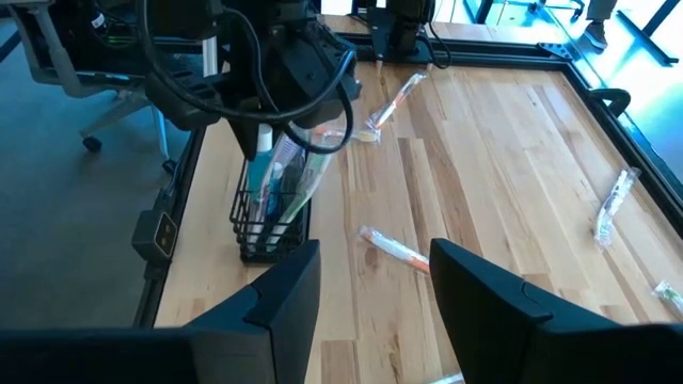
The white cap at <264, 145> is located 25.8 centimeters from the end effector's fingertips.
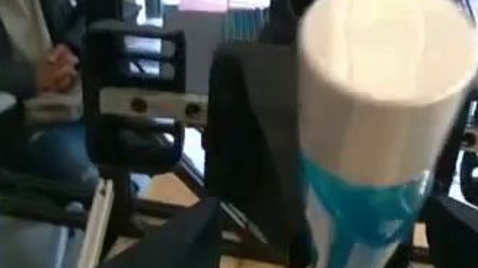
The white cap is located 5.8 centimeters from the end effector's fingertips.
